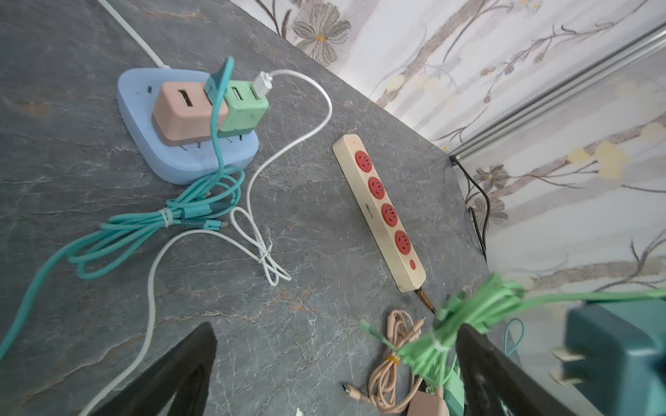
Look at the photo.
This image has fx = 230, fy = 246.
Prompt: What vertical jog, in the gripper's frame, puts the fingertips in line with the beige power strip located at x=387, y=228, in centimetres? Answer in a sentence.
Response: In the tool frame, the vertical correction needed to align with the beige power strip located at x=387, y=228 is 9.8 centimetres down.

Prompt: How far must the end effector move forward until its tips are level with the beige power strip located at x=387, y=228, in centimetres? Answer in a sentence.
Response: Depth-wise, along the approach, the beige power strip located at x=387, y=228 lies in front of the fingers by 23.3 centimetres.

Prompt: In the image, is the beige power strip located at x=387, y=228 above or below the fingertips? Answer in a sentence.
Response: In the image, the beige power strip located at x=387, y=228 is above the fingertips.

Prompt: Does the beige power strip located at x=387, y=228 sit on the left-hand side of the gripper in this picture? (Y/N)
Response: N

